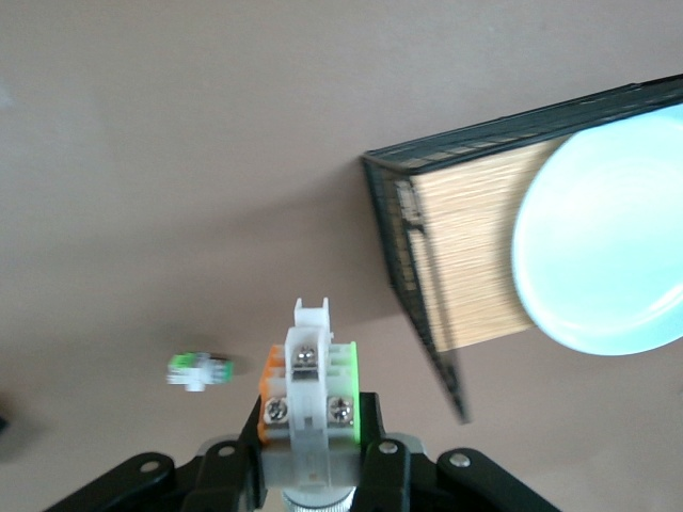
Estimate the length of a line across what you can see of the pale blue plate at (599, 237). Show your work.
Real size ≈ 17.3 cm
Edges: (597, 127), (597, 353)
Size in pixels = 353 − 127 = 226 px
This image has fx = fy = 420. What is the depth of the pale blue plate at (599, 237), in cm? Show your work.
Distance = focal length × real size ÷ size in pixels = 420 × 17.3 ÷ 226 = 32.2 cm
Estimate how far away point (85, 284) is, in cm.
46.1
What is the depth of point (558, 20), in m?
0.41
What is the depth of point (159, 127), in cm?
41.9
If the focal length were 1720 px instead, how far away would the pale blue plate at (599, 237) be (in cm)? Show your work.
Distance = focal length × real size ÷ size in pixels = 1720 × 17.3 ÷ 226 = 131.7 cm
